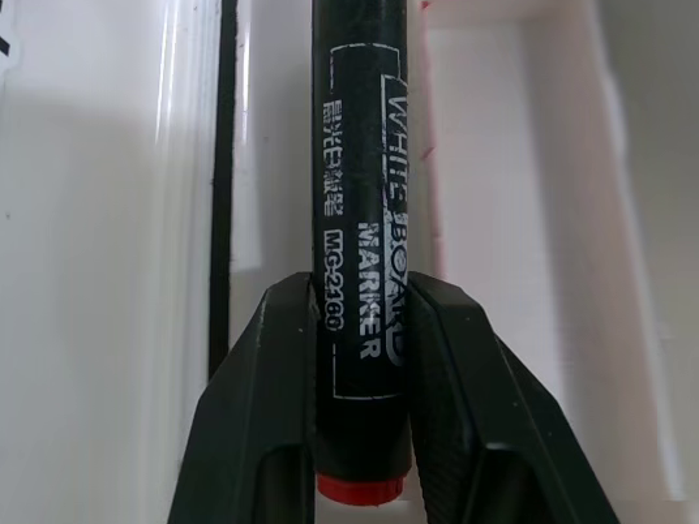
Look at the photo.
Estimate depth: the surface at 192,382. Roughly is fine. approx. 12 centimeters
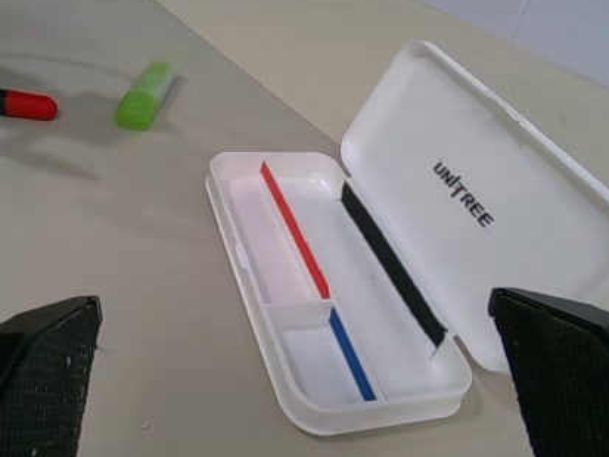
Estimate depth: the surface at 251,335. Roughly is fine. approx. 28 centimeters
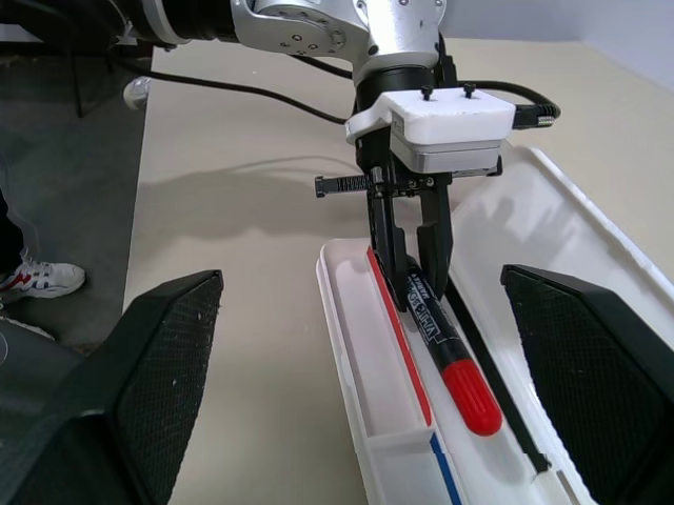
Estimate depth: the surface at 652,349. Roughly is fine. approx. 6 centimeters
